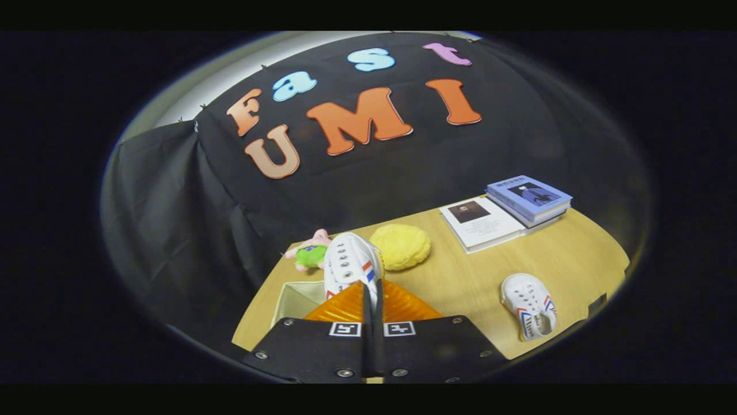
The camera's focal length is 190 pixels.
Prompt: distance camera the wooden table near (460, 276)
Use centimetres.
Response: 38.2cm

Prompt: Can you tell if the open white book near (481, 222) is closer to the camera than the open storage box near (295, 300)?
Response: nope

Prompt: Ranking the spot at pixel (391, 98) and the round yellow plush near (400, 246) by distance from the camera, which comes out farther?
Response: the spot at pixel (391, 98)

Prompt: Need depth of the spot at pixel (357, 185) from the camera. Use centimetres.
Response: 88.7cm

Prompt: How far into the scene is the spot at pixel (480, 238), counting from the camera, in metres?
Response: 0.440m

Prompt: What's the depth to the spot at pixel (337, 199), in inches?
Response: 36.8in

